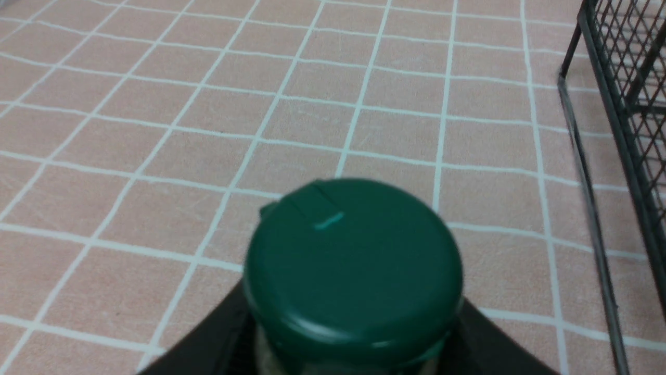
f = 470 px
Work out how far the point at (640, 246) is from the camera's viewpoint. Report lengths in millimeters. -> 207 mm
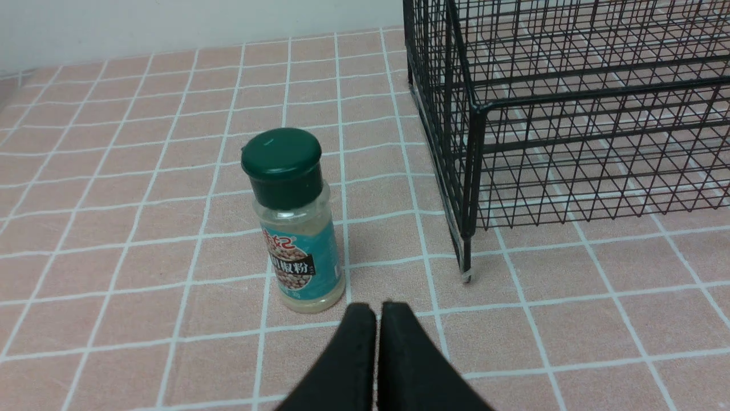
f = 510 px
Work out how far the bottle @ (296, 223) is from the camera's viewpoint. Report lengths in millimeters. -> 237 mm
